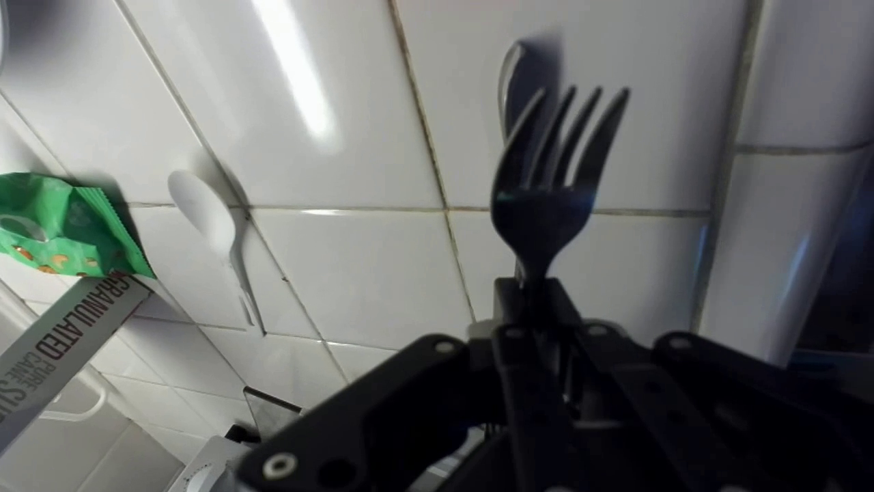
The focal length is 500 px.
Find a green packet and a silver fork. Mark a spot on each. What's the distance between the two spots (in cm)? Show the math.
Green packet: at (65, 236), depth ≈ 27.7 cm
Silver fork: at (541, 207), depth ≈ 14.0 cm
Difference in the image plane ≈ 23.6 cm
Depth difference = 27.7 − 14.0 = 13.7 cm
Total distance = √(difference in the image plane² + depth difference²) = √(23.6² + 13.7²) = 27.3 cm
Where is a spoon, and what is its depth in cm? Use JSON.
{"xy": [199, 202], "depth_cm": 25.1}
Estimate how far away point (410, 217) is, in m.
0.22
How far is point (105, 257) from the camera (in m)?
0.31
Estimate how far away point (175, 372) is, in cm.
45.5
